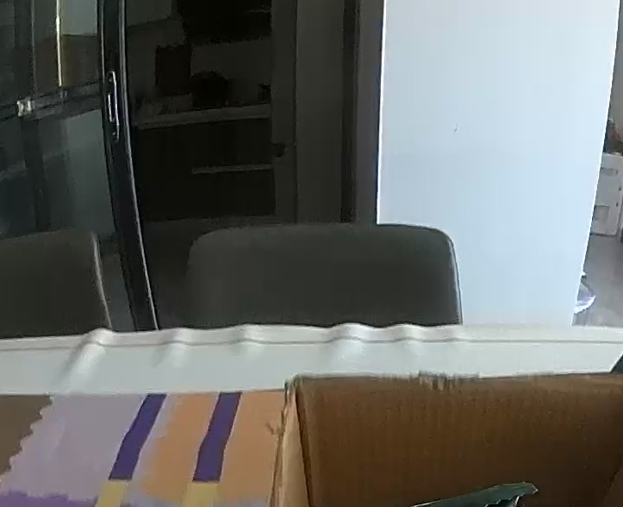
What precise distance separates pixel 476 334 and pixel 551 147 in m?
0.875

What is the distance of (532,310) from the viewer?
4.851 feet

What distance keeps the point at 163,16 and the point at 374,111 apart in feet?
8.547

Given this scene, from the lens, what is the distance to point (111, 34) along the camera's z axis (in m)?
1.392

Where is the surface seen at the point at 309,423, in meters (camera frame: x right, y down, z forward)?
(-0.002, 0.102, 0.309)

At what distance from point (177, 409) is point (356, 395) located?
0.299m

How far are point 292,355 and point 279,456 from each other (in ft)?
1.250

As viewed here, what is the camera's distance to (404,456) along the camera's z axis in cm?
31.4

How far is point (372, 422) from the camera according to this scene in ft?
1.004

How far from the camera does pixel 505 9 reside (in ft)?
3.897

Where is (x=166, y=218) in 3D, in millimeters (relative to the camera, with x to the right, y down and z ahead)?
(-984, -271, 3539)

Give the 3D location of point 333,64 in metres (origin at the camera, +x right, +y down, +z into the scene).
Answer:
(0.041, -0.543, 1.448)

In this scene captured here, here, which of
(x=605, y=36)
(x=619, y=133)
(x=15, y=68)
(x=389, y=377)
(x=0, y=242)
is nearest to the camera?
(x=389, y=377)

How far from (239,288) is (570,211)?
1.046m

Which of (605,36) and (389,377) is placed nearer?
(389,377)

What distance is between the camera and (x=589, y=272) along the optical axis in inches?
107.11

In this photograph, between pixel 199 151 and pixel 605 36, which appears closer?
pixel 605 36

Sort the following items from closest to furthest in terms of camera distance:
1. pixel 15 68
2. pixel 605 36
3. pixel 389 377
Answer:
pixel 389 377 < pixel 605 36 < pixel 15 68

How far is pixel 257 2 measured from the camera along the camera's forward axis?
318.4 centimetres

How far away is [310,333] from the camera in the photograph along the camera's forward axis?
66.7cm

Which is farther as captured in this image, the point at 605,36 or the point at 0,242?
the point at 605,36

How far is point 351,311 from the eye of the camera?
702 mm

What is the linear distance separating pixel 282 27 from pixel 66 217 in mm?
894
